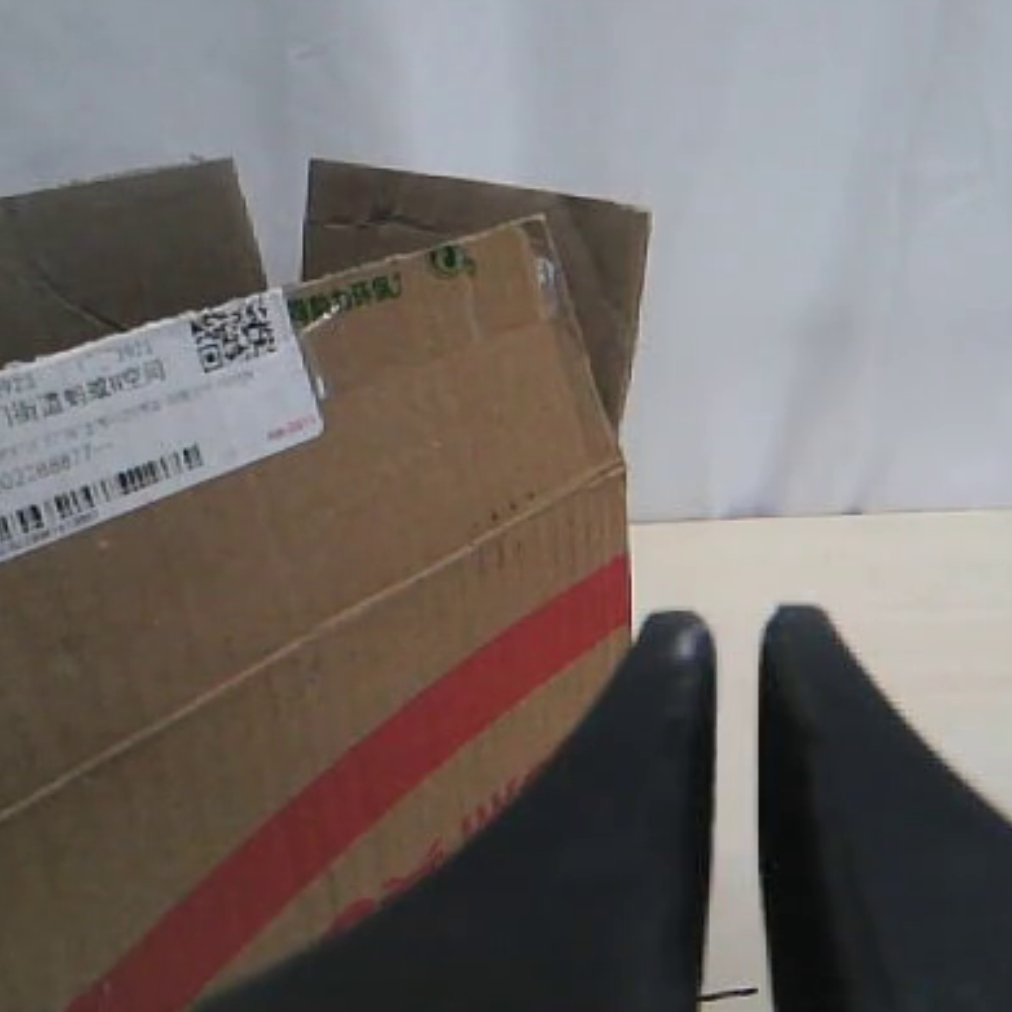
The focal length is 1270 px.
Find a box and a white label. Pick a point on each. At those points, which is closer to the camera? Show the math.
Box: at (260, 694), depth ≈ 25.1 cm
White label: at (76, 446), depth ≈ 21.8 cm
Depths: 21.8 < 25.1
Closer to the camera: white label
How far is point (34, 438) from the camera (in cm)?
21.2
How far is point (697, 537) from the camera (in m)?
0.702
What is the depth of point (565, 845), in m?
0.075
